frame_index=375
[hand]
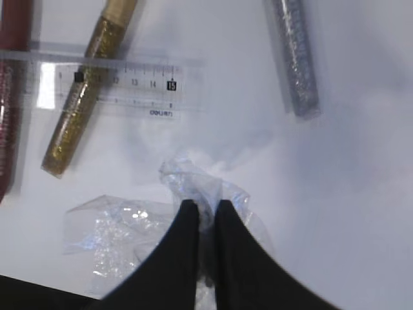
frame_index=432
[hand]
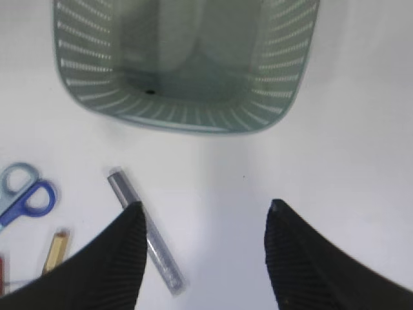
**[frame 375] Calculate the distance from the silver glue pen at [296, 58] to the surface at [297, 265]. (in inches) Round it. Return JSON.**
{"value_in": 5}

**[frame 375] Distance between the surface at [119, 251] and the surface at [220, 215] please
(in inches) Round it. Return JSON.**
{"value_in": 5}

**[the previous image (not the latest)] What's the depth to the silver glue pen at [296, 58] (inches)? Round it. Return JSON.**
{"value_in": 7}

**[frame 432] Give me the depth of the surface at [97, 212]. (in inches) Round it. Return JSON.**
{"value_in": 12}

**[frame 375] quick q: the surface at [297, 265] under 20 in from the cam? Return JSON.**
{"value": true}

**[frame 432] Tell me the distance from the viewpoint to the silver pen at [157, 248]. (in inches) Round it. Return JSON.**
{"value_in": 11}

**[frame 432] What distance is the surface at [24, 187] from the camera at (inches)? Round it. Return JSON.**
{"value_in": 11}

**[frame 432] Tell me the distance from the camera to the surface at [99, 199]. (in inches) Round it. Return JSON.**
{"value_in": 11}

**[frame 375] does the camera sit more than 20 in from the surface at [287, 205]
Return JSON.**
{"value": false}

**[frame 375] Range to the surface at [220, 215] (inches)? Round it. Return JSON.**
{"value_in": 4}

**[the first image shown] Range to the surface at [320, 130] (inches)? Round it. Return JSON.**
{"value_in": 7}

